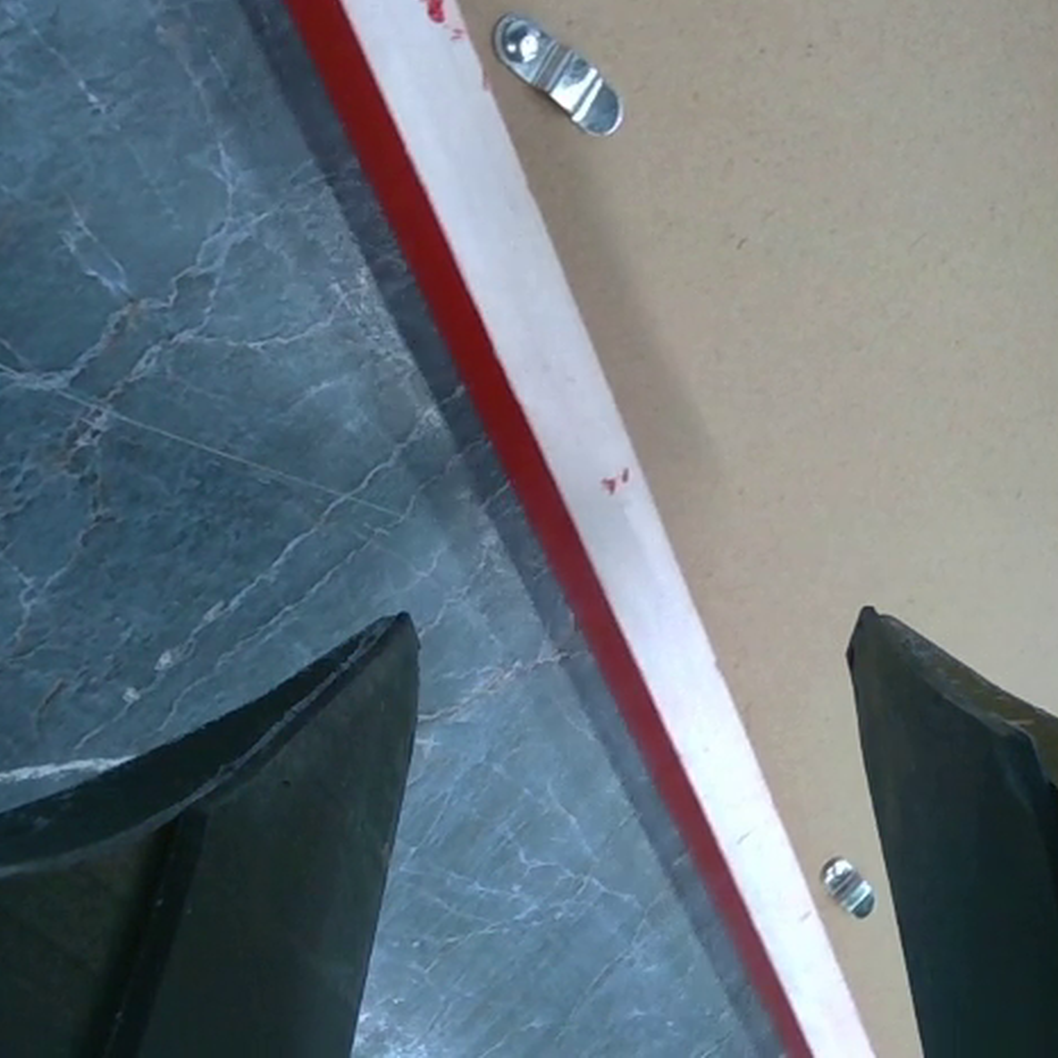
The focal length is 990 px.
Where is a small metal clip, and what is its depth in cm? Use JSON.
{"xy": [536, 57], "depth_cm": 15.3}
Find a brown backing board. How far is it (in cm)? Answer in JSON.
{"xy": [1031, 325], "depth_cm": 22.7}
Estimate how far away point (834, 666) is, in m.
0.227
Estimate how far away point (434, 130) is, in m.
0.148
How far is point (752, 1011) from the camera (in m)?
0.257
